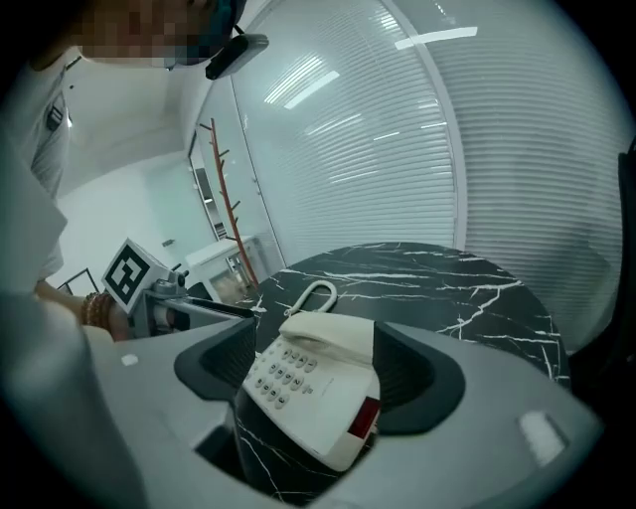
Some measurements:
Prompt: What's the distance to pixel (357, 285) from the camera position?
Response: About 41 cm.

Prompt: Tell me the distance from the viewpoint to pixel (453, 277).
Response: About 30 cm.

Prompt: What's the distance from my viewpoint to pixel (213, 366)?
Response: About 5 cm.

